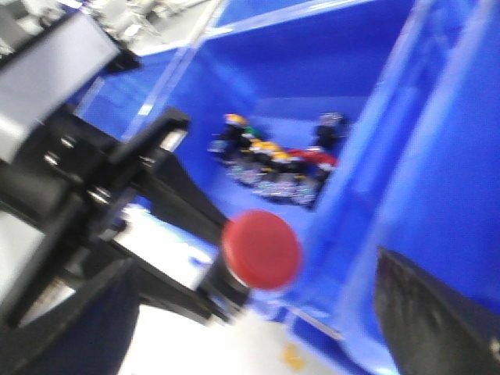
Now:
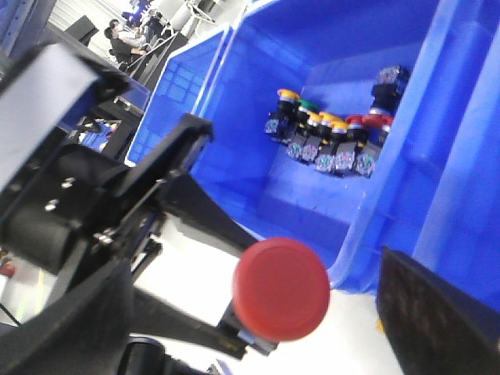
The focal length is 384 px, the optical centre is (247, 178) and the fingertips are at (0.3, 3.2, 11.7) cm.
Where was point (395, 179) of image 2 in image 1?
[338, 207]
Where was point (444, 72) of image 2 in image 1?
[386, 122]
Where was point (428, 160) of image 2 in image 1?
[366, 195]
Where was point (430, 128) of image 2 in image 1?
[369, 168]
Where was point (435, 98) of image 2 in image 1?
[377, 142]
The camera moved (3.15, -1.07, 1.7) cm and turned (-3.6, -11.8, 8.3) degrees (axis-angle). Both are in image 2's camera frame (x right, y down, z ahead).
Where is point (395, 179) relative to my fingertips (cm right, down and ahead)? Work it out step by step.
In image 1: (338, 207)
Lens distortion: small
Corrected for the turn = (338, 207) rotated by (3.6, 11.8, -8.3) degrees = (428, 164)
Disparity in x = 428 - 395 = 33 px
Pixels from centre = 428 - 247 = 181 px
Depth = (focal length · move right - pixels from centre · move ahead) / disparity = (384 · 3.15 - 181 · 1.7) / 33 = (1209.6 - 307.7) / 33 = 901.9 / 33 = 27.3 cm
Right of the camera = (x - centre x) · depth / focal length = (395 - 247) · 27.3 / 384 = 10.5 cm
Down from the camera = (y - centre y) · depth / focal length = (179 - 178) · 27.3 / 384 = 0.1 cm
Offset = (right, down, depth) - fingertips = (10.5, 0.1, 27.3) - (0.3, 3.2, 11.7) = (10.2, -3.1, 15.6) cm
If I closed now, would that point be between the fingertips? no
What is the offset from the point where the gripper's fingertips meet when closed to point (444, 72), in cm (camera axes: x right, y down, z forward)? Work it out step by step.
In image 1: (386, 122)
Lens distortion: small
Corrected for the turn = (386, 122) rotated by (3.6, 11.8, -8.3) degrees = (474, 62)
Disparity in x = 474 - 444 = 30 px
Pixels from centre = 474 - 247 = 227 px
Depth = (focal length · move right - pixels from centre · move ahead) / disparity = (384 · 3.15 - 227 · 1.7) / 30 = (1209.6 - 385.9) / 30 = 823.7 / 30 = 27.5 cm
Right of the camera = (x - centre x) · depth / focal length = (444 - 247) · 27.5 / 384 = 14.1 cm
Down from the camera = (y - centre y) · depth / focal length = (72 - 178) · 27.5 / 384 = -7.6 cm
Offset = (right, down, depth) - fingertips = (14.1, -7.6, 27.5) - (0.3, 3.2, 11.7) = (13.8, -10.8, 15.8) cm
If I closed now, would that point be between the fingertips? no
